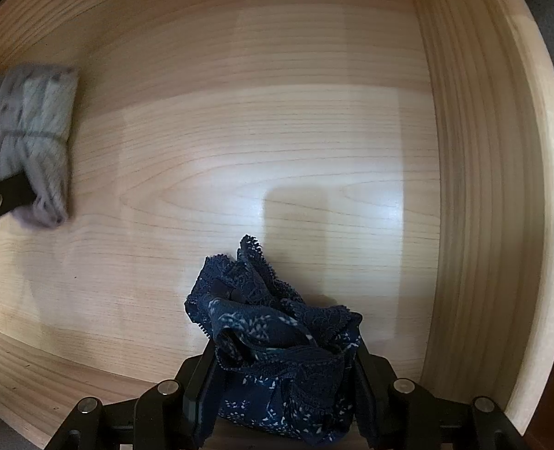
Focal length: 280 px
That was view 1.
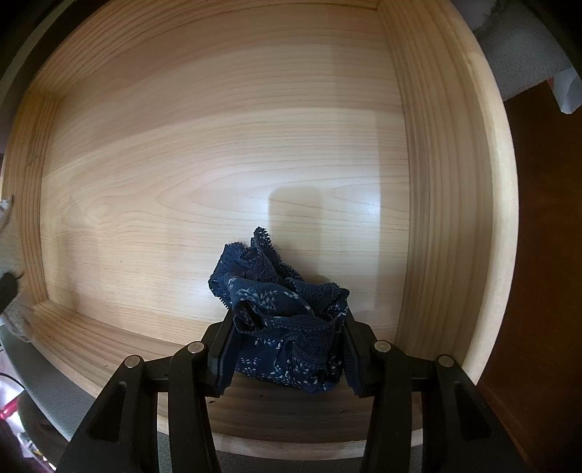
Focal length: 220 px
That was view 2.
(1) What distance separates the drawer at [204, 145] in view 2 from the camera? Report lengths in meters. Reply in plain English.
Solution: The drawer at [204, 145] in view 2 has a depth from the camera of 0.131 meters.
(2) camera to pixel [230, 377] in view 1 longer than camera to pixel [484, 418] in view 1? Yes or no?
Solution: Yes
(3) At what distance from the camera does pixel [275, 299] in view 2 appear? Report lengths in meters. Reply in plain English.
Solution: Pixel [275, 299] in view 2 lies at roughly 0.082 meters from the camera.
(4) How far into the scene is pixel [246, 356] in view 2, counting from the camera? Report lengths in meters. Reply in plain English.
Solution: The image puts pixel [246, 356] in view 2 at a depth of 0.089 meters.
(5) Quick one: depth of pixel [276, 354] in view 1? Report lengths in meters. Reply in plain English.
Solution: Measured from the camera, pixel [276, 354] in view 1 is 0.078 meters away.
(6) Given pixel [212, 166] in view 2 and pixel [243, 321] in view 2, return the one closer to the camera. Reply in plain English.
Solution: Comparing how far pixel [212, 166] in view 2 and pixel [243, 321] in view 2 are from the camera, the nearer is pixel [243, 321] in view 2.
